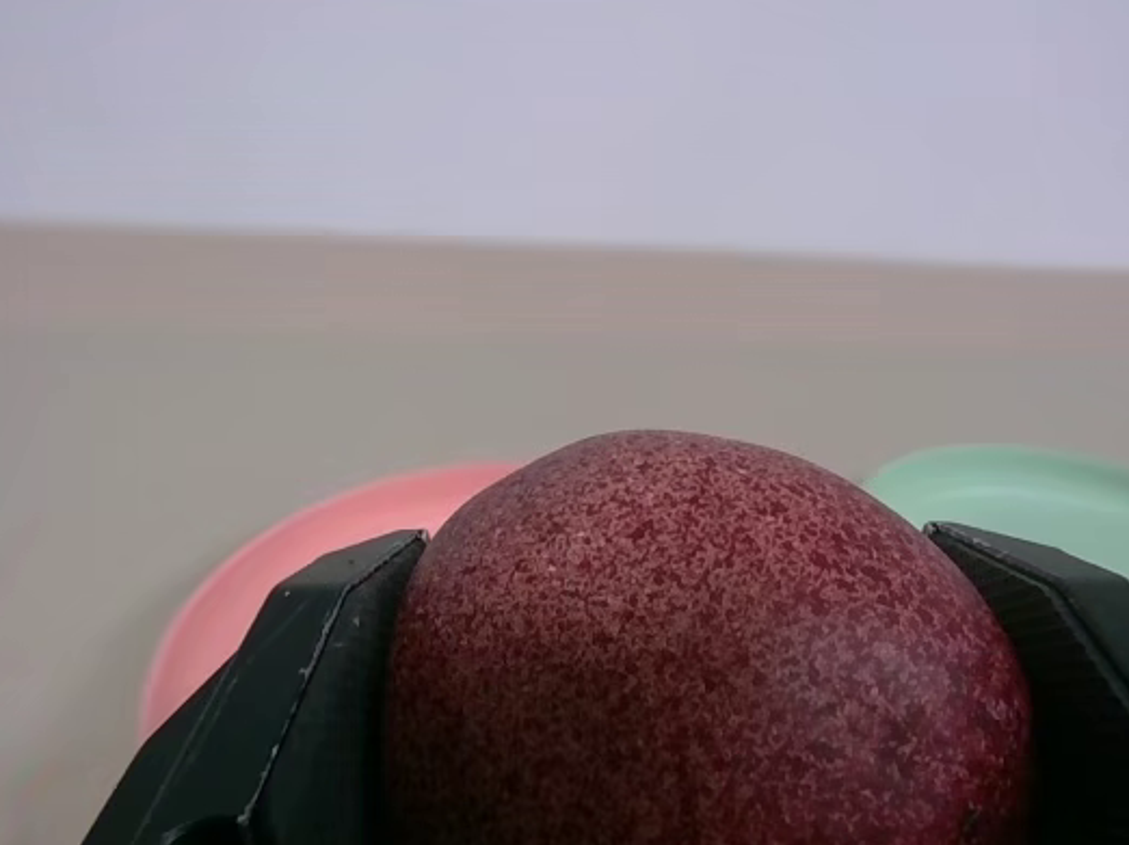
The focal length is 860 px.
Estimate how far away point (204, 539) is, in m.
0.282
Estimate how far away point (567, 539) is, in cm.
7.5
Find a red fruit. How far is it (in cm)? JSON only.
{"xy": [710, 716], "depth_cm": 6.4}
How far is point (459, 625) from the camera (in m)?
0.075
